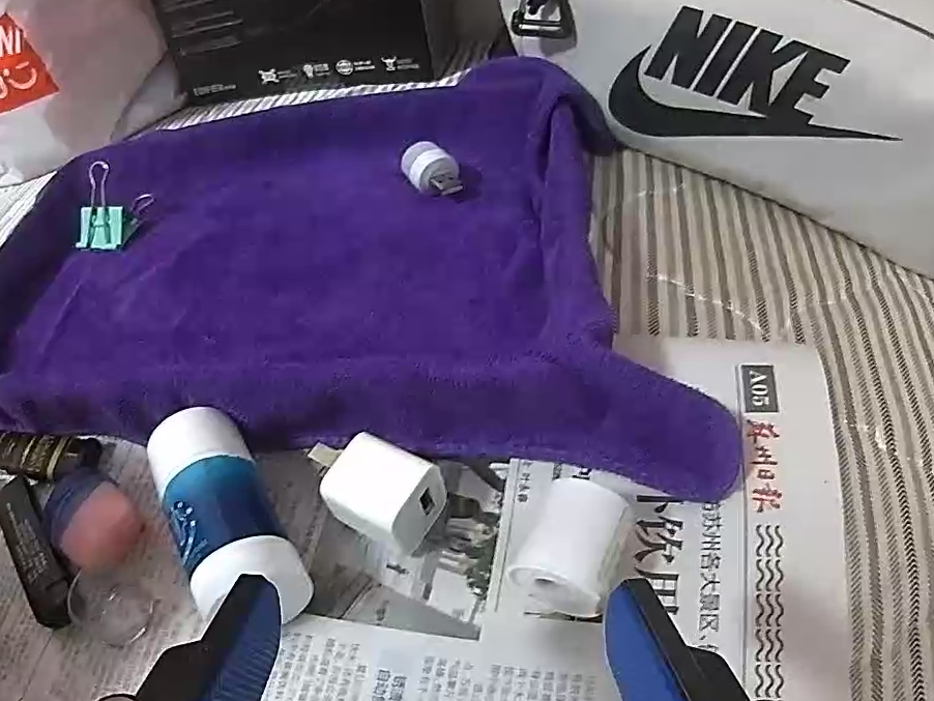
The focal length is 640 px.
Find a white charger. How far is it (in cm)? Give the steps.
Pixel: (381, 489)
Edges: (331, 466), (437, 519)
Apparent span = √((437 - 331)² + (519 - 466)²) = 119 px
Real span ≈ 3.8 cm
Depth = focal length · real span / apparent span = 640 · 3.8 / 119 = 20.4 cm
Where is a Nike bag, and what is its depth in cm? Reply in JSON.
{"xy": [824, 22], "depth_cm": 19.5}
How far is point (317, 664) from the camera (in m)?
0.186
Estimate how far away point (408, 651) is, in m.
0.184
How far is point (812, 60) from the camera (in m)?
0.207
